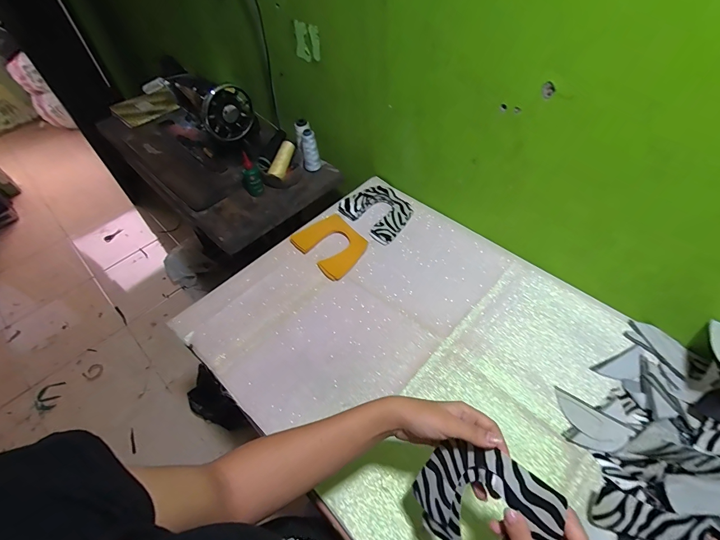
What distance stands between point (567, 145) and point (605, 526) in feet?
1.793

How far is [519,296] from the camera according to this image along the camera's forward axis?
2.378 feet

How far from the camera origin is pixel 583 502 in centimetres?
51.2

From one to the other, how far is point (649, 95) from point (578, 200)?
0.198m

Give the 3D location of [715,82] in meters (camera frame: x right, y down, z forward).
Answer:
(0.421, -0.222, 0.434)

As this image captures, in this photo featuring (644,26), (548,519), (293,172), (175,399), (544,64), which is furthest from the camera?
(175,399)

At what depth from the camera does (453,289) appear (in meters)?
0.748

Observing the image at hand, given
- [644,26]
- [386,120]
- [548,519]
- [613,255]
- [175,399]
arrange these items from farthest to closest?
1. [175,399]
2. [386,120]
3. [613,255]
4. [644,26]
5. [548,519]

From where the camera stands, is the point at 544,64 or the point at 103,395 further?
the point at 103,395

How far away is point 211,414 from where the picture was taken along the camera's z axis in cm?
131.5

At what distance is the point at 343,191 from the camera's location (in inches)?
39.17

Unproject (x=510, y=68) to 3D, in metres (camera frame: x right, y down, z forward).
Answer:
(0.237, -0.318, 0.569)

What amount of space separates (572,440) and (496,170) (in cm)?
48.3

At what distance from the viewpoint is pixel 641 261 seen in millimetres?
628

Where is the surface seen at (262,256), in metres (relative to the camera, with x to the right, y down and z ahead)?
(-0.225, -0.031, 0.813)

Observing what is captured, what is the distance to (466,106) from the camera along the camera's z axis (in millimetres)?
682

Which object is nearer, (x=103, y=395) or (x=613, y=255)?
(x=613, y=255)

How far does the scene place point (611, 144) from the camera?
0.548m

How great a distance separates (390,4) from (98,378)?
1.709 metres

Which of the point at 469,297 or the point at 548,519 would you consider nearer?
the point at 548,519

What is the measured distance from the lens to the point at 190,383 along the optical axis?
138.9 cm

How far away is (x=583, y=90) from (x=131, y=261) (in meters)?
2.052

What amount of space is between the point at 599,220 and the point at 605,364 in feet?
0.825
